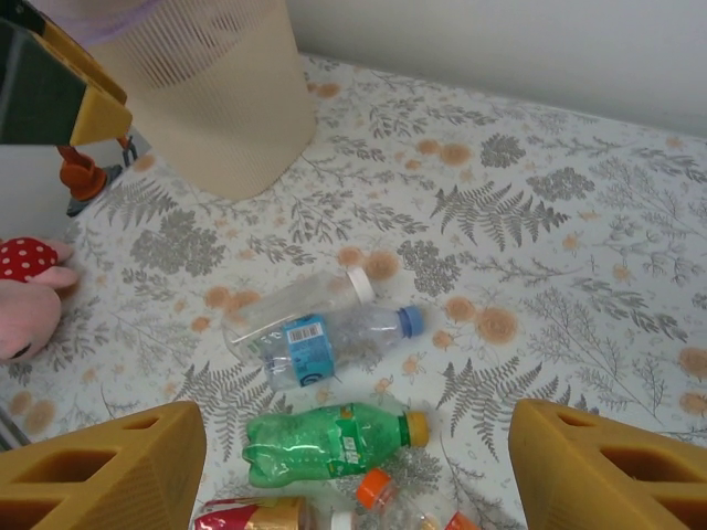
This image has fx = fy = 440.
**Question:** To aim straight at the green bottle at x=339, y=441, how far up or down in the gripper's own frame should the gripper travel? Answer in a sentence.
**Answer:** The TCP, moving up or down in the tool frame to center on the green bottle at x=339, y=441, needs to go 9in down.

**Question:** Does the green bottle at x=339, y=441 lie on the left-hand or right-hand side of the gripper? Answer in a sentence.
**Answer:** Horizontally, the green bottle at x=339, y=441 is offset from the gripper to the left.

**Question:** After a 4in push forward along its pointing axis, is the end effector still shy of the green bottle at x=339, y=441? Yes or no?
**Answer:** yes

